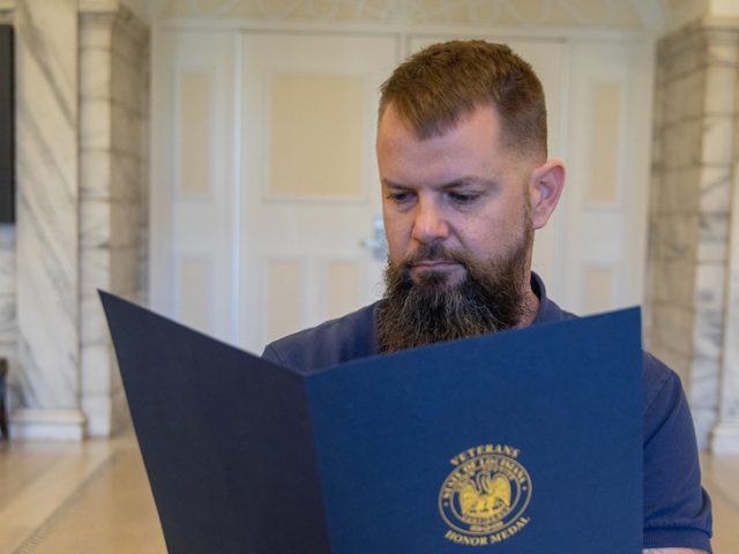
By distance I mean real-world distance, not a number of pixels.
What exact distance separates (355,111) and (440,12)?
2.47ft

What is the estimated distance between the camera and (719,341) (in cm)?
420

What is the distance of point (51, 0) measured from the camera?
400 cm

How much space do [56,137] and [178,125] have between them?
0.81 m

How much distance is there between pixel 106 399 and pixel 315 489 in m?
3.86

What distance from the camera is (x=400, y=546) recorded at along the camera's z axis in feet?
2.15

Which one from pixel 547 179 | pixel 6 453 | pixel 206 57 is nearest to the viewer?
pixel 547 179

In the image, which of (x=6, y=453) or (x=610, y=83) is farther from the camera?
(x=610, y=83)

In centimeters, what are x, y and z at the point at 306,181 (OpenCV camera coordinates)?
(-37, -55, 475)

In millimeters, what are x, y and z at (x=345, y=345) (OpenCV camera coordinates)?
(-37, 106, 1257)

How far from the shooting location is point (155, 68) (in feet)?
15.3

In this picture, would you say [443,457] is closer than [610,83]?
Yes

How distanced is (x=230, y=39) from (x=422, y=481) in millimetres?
4378

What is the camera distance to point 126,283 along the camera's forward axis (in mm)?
4477

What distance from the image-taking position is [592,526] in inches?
28.6

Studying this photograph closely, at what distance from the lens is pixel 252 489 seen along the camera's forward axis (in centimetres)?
70

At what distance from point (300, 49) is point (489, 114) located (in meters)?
3.85

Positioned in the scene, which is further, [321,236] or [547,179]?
[321,236]

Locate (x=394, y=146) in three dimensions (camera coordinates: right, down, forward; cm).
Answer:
(3, -17, 103)

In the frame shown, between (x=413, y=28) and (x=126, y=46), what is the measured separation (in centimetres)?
160

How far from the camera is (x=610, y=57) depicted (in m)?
4.72

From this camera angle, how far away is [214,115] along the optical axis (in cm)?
471

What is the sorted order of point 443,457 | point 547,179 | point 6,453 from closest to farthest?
point 443,457
point 547,179
point 6,453
